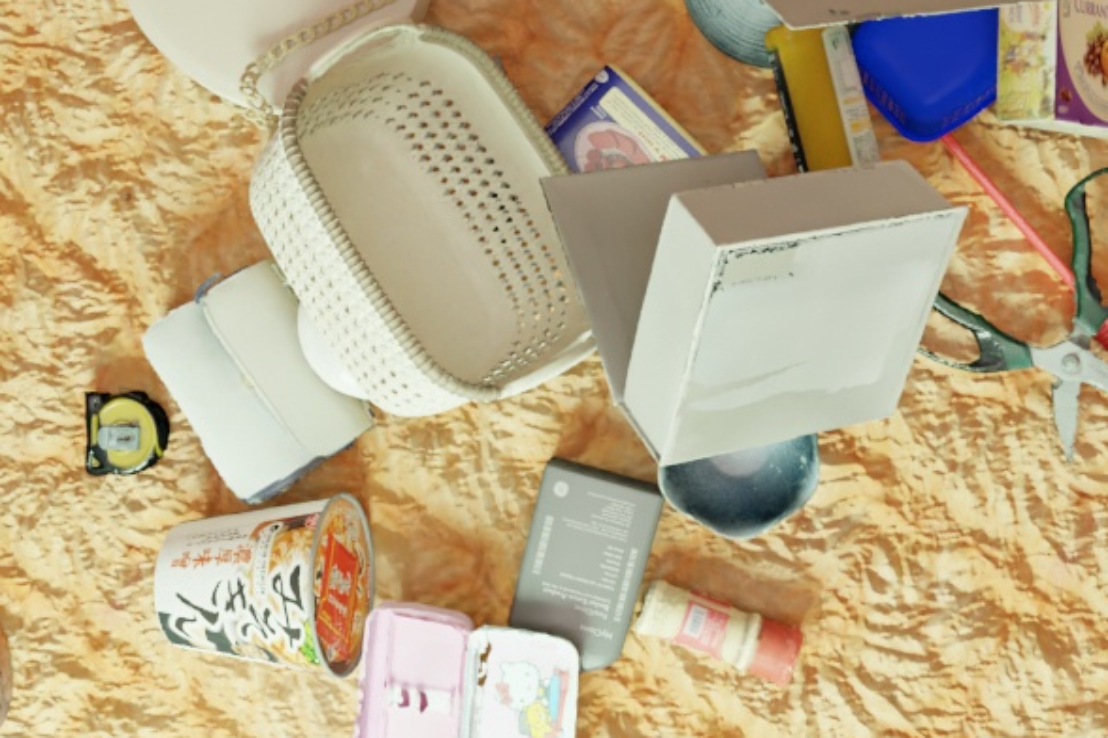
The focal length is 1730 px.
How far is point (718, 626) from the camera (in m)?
1.148
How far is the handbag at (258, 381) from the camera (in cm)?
120.3
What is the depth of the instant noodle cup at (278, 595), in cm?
118.6
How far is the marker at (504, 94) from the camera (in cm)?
120.8
